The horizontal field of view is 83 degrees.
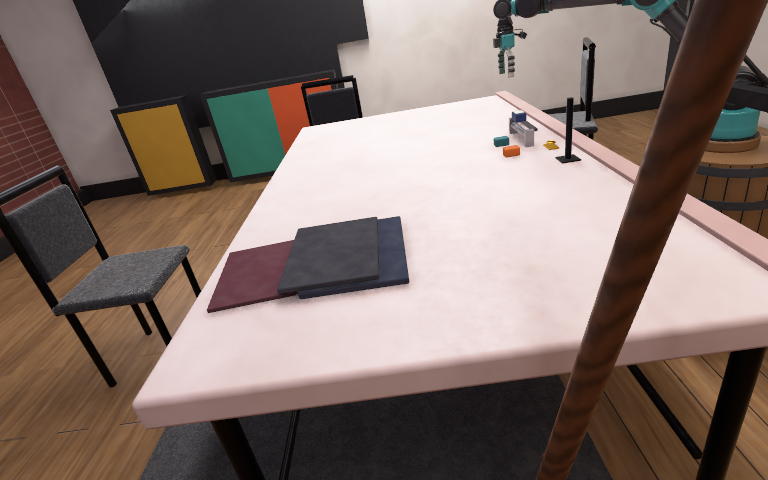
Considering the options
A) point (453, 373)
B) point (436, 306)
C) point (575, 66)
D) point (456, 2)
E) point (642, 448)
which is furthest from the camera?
point (575, 66)

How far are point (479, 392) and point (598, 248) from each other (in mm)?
873

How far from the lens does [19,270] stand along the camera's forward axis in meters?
3.51

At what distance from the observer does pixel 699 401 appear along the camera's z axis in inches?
59.50

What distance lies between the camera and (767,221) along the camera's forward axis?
148.1 centimetres

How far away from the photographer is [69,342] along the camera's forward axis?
8.090 ft

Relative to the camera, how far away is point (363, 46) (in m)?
4.32

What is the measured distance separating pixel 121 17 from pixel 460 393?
4542mm

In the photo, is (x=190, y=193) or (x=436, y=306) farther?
(x=190, y=193)

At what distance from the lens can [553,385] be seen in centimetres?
166.0

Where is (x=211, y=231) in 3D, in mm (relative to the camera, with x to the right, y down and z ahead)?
(-1425, -70, 3590)

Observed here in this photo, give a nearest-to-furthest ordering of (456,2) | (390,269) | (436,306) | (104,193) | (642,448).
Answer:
(436,306) → (390,269) → (642,448) → (456,2) → (104,193)

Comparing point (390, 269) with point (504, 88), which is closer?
point (390, 269)

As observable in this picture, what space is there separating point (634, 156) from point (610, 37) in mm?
1550

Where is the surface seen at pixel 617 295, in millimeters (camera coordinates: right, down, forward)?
(252, 60, 468)

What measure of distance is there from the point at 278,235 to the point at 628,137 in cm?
377.6

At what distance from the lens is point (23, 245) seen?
173.0cm

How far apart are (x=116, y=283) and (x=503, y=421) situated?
1722 mm

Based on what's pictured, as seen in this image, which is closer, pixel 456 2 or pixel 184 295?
pixel 184 295

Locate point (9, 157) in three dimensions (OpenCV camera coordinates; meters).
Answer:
(-3.524, -0.776, 4.090)

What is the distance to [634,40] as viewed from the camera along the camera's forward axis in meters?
4.35

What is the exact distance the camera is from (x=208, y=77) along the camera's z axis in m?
4.35

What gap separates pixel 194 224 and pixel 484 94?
3.14m
